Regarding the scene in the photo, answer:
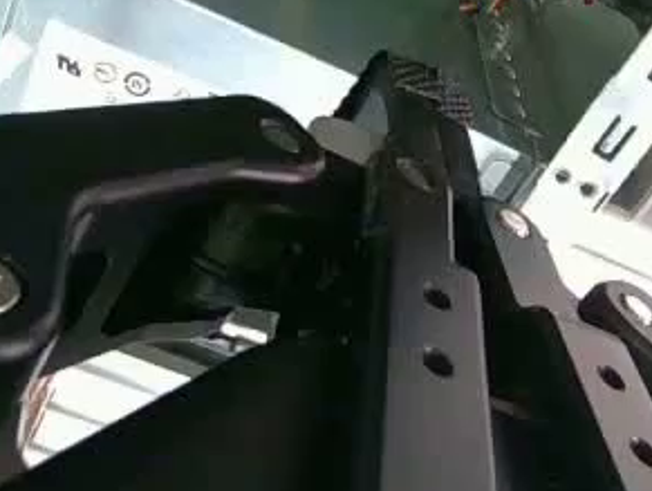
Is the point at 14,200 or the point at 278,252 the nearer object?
the point at 14,200

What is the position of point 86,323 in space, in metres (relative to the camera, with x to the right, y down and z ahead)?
(-0.025, 0.008, 0.097)

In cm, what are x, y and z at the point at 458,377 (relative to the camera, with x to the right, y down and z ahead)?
(1.2, 1.2, 8.4)

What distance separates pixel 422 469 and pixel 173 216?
4.3 centimetres

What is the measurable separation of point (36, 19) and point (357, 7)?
0.087 m

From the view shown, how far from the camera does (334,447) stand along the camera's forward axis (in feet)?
0.265

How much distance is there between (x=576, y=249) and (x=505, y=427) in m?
0.364

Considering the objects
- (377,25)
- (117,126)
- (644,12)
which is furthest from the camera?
(377,25)

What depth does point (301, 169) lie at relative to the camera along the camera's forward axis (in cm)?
10.9

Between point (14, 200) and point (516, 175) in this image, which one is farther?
point (516, 175)

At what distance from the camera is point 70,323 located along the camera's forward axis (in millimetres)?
94

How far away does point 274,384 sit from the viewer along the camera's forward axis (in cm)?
8.6

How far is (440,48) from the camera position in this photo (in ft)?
0.826

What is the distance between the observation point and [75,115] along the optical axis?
97 mm

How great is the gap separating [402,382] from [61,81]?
167 mm

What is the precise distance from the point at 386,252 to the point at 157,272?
0.028m

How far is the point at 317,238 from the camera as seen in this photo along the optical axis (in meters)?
0.113

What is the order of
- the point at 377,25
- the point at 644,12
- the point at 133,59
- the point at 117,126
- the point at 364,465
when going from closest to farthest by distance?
the point at 364,465 < the point at 117,126 < the point at 644,12 < the point at 133,59 < the point at 377,25

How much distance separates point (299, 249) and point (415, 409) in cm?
4.0

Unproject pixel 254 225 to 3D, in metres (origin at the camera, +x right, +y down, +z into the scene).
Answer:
(-0.009, -0.003, 0.108)

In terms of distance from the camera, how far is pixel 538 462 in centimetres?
8.8

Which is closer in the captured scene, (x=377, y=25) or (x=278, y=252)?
(x=278, y=252)

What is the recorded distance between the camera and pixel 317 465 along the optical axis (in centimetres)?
7.9
